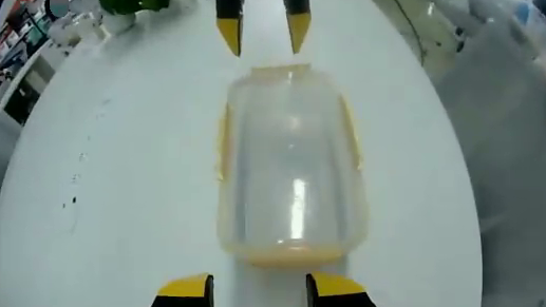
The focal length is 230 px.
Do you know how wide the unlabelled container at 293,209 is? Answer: approximately 6.3 in
